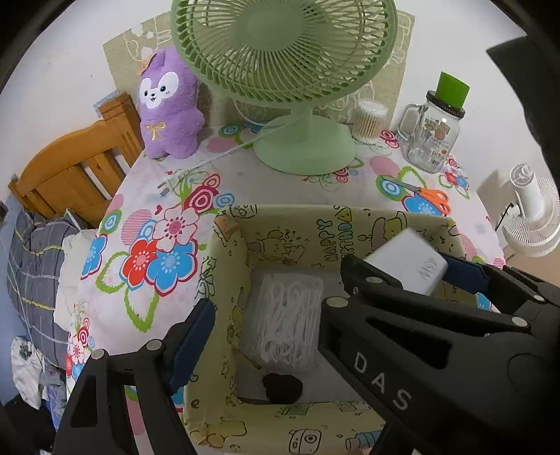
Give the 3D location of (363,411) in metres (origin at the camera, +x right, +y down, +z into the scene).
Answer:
(0.056, 0.116, 0.108)

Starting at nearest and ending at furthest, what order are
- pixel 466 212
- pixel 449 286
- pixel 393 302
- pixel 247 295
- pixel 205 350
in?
pixel 393 302 < pixel 205 350 < pixel 449 286 < pixel 247 295 < pixel 466 212

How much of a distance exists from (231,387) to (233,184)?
25.6cm

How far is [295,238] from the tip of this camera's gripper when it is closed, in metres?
0.055

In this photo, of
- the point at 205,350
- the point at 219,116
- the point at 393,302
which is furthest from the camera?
the point at 219,116

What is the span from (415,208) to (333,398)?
270 millimetres

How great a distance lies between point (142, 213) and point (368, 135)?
0.405 metres

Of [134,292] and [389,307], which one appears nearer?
[389,307]

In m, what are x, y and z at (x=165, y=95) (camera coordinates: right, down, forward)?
(-0.190, -0.242, 0.246)

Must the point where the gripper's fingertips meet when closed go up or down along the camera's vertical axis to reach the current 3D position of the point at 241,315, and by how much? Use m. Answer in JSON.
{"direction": "down", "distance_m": 0.026}

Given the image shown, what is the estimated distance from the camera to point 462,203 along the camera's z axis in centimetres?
27.7

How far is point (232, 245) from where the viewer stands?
6.13 inches

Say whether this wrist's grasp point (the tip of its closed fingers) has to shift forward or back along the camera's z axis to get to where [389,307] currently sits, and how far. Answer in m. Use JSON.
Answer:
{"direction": "back", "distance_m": 0.056}

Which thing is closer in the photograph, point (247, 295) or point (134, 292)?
point (247, 295)

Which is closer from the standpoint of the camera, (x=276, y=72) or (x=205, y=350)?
(x=205, y=350)

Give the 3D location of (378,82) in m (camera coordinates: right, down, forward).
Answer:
(0.185, -0.314, 0.297)

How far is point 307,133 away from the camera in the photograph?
30.7 centimetres

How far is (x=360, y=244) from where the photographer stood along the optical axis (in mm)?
169

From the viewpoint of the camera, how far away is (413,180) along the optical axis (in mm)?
298

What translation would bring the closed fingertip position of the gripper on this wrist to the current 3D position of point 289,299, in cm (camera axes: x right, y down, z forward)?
(0.6, 1.4, 5.8)

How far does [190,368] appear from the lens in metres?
0.073

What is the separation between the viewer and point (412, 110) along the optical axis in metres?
0.263

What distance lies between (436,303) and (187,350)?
0.097 meters

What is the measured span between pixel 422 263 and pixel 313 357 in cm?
12.2

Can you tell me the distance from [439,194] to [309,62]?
292 millimetres

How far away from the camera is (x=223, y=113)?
1.215 feet

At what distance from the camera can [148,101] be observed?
0.817ft
